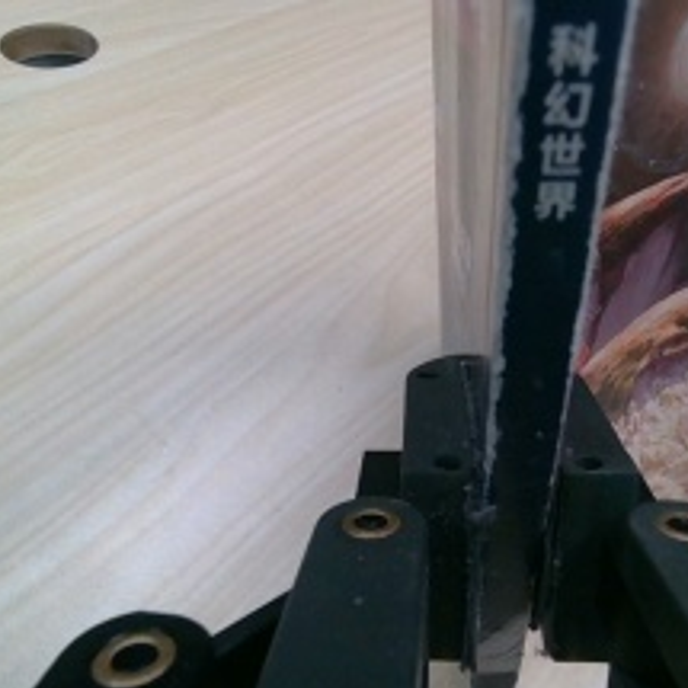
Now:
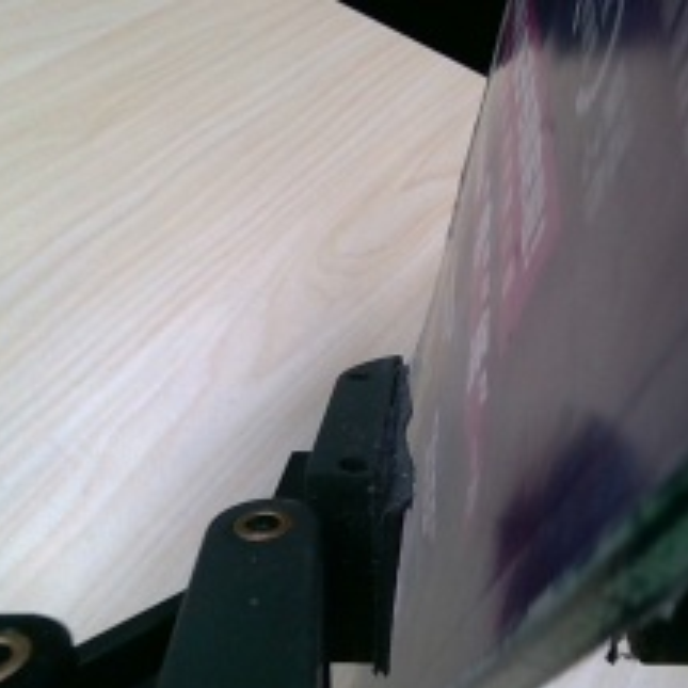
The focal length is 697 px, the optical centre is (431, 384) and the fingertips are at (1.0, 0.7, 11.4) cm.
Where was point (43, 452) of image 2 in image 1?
[127, 424]
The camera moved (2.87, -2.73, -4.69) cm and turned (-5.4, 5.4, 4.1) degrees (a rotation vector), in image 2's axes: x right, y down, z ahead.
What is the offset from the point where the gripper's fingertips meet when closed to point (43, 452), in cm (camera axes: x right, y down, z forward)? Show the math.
Match in image 1: (127, 424)
Lens distortion: small
Corrected for the turn = (127, 424) rotated by (5.4, -5.4, -4.1) degrees = (48, 384)
Parallax in y = 384 − 452 = -68 px
Pixels from centre = 384 − 384 = 0 px
Depth = (focal length × move down − pixels from centre × move ahead) / parallax = (697 × (-2.73) − 0 × (-4.69)) / (-68) = (-1902.81 − 0) / (-68) = -1902.81 / (-68) = 28.0 cm
Right of the camera ≈ -15.8 cm
Down from the camera ≈ 2.7 cm
Offset = (right, down, depth) − fingertips = (-15.8, 2.7, 28.0) − (1.0, 0.7, 11.4) = (-16.8, 2.0, 16.6) cm
Between the fingers? no
